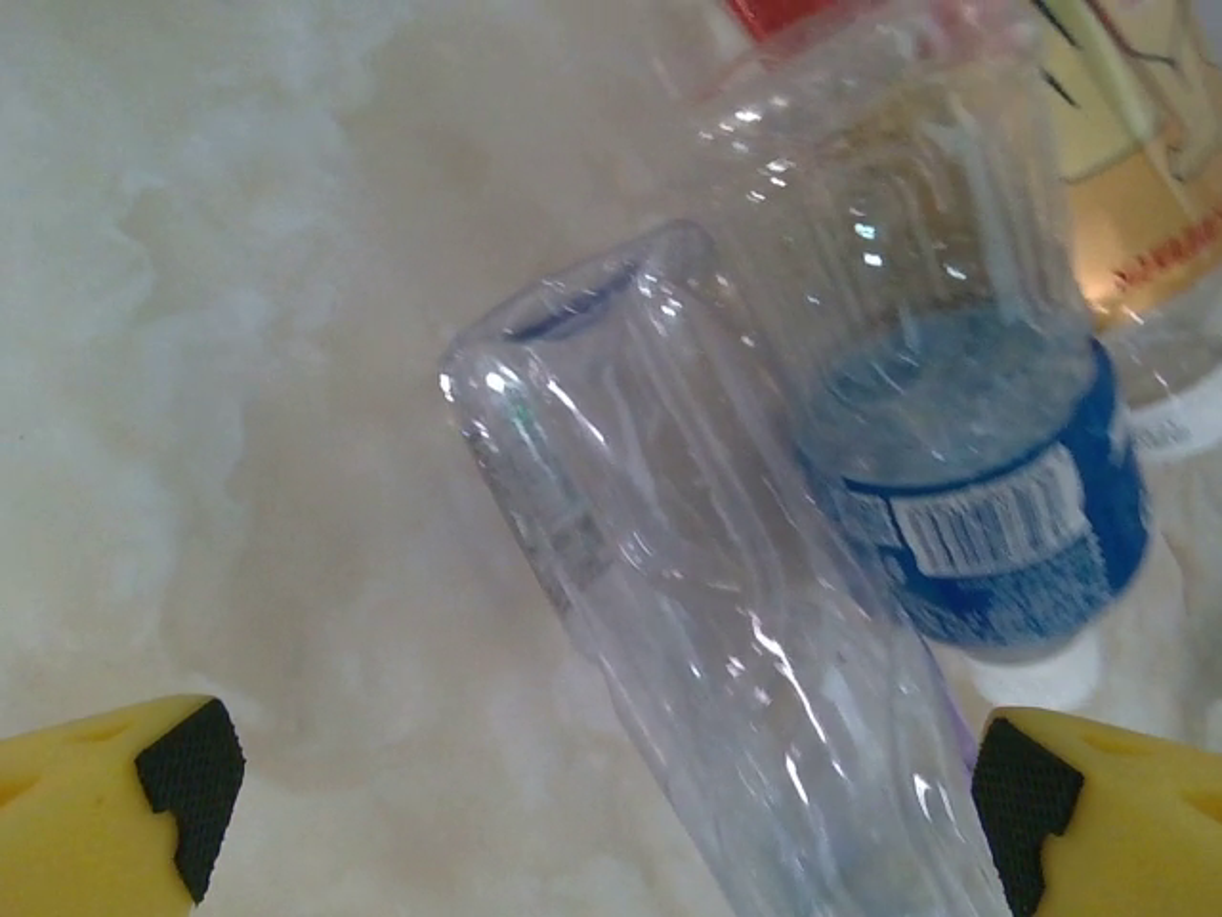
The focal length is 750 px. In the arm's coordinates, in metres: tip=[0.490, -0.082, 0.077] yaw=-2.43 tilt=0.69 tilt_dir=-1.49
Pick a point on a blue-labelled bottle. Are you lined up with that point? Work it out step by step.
Blue-labelled bottle: at (974, 516)
Going straight down, the gripper lands at: (470, 663)
Offset right in the picture ≈ 0.070 m
Offset up in the picture ≈ 0.029 m
Picture right, in the arm's axes = (cos(yaw), sin(yaw)) = (cos(-2.43), sin(-2.43)) = (-0.757, -0.653)
Picture up, in the arm's axes = (-sin(yaw), cos(yaw)) = (0.653, -0.757)
Move = offset right × picture right + offset up × picture up = 0.070 × (-0.757, -0.653) + 0.029 × (0.653, -0.757) = (-0.034, -0.068) m
New position = tip + move = (0.490, -0.082) + (-0.034, -0.068) = (0.456, -0.150) m
Distance to move = √((-0.034)² + (-0.068)²) = 0.076 m
Lined up (within 0.02 m)? 0.076 ≥ 0.02, so no
